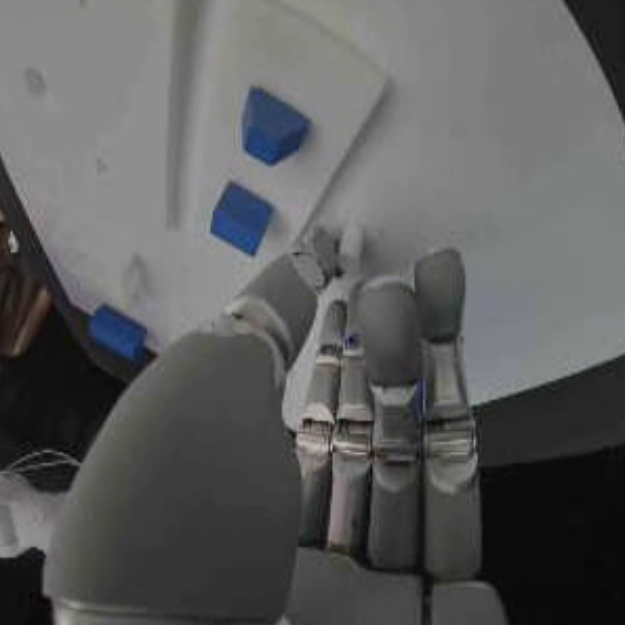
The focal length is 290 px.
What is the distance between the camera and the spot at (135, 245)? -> 171 mm
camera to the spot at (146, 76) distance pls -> 84 mm
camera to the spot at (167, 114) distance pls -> 94 mm
